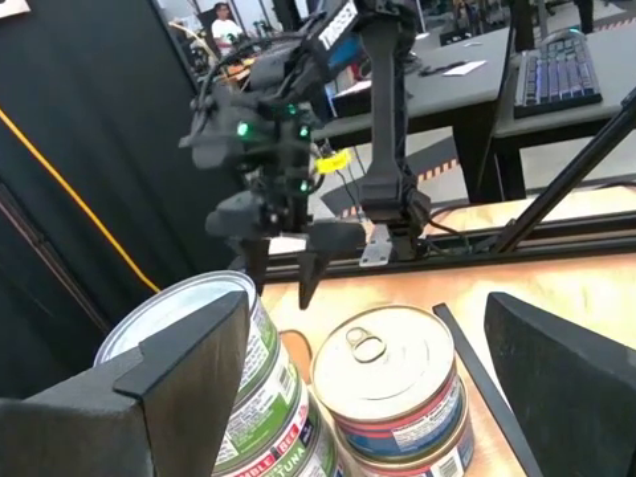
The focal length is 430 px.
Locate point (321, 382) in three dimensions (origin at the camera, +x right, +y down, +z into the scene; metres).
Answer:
(0.002, 0.086, 0.254)

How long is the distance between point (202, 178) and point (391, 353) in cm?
171.2

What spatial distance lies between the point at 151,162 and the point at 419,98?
1196mm

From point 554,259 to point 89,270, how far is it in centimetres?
178.5

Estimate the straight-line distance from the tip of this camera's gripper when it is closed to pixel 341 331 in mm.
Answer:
177

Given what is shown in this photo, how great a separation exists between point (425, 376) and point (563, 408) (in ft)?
0.540

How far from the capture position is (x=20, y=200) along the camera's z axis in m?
1.626

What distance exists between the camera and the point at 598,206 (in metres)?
0.651

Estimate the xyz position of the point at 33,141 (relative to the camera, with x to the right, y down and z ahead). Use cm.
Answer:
(-98.8, -33.9, 150.6)

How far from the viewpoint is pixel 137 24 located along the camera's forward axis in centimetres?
158.2

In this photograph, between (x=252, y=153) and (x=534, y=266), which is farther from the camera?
(x=534, y=266)

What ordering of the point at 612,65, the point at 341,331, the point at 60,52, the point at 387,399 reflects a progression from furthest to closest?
the point at 60,52 → the point at 612,65 → the point at 341,331 → the point at 387,399

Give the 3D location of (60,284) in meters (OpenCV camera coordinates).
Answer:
(-1.038, 0.185, 1.740)

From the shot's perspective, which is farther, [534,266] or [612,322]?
[534,266]

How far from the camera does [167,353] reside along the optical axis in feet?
0.240

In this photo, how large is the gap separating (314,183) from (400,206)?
7.70 inches

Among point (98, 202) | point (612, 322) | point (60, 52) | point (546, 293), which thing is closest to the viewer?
point (612, 322)

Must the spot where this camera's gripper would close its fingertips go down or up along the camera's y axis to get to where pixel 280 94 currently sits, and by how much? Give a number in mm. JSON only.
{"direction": "up", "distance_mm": 165}

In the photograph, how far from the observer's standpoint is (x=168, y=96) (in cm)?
170.4

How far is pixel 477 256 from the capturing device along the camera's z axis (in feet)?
2.114

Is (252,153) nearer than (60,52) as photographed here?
Yes

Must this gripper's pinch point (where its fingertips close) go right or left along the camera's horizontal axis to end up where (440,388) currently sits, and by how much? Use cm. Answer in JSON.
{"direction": "right", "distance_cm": 5.4}

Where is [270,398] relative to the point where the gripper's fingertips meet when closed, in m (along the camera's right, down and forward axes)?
(-0.036, 0.059, 0.103)

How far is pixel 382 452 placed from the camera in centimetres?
24.3

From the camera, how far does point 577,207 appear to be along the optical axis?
26.37 inches

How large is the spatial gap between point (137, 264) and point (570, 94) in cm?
162.3

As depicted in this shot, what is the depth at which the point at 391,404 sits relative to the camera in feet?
0.756
